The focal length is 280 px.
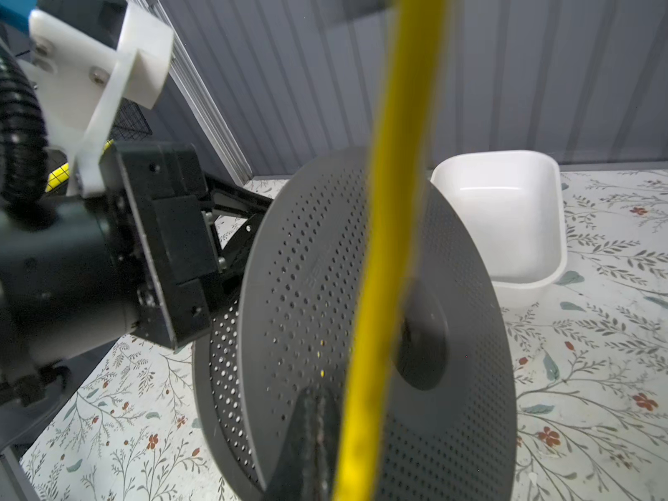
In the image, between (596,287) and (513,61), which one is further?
(513,61)

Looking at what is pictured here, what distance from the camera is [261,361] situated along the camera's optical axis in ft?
0.288

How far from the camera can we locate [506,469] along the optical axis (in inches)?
5.97

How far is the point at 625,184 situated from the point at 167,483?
741 millimetres

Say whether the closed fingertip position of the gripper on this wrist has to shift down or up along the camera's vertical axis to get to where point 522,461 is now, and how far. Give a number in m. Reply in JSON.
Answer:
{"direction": "down", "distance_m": 0.137}

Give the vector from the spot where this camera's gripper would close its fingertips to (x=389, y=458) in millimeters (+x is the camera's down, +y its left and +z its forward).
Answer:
(26, -28, 16)

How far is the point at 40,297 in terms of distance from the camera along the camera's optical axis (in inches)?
3.18

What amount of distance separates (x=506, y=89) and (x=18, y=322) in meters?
0.601

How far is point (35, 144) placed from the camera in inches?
3.07

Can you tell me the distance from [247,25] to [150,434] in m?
0.698

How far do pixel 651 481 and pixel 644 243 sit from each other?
25.4 cm

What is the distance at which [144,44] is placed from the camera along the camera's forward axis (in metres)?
0.118

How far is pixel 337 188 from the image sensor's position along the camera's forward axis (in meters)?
0.135

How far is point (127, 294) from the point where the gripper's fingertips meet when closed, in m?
0.076

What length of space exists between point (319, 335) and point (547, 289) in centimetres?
38.4

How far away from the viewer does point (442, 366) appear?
15.3 cm

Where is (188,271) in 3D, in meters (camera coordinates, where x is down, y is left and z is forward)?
(0.006, 0.049, 0.092)

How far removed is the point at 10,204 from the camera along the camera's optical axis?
0.283 feet

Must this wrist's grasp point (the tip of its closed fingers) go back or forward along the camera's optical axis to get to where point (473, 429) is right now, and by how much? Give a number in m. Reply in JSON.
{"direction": "forward", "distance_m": 0.051}

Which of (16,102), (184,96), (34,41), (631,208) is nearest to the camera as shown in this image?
(16,102)

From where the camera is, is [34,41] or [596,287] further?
[596,287]

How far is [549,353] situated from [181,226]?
0.390m

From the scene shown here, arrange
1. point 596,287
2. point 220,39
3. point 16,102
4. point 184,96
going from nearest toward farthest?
point 16,102, point 596,287, point 220,39, point 184,96

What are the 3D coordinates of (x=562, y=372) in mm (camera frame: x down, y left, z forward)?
(120, -240, 315)

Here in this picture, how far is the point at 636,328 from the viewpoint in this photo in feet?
1.056

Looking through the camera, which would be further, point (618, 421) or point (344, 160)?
point (618, 421)

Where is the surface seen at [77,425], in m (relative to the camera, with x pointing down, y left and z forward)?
(0.277, 0.434, 0.452)
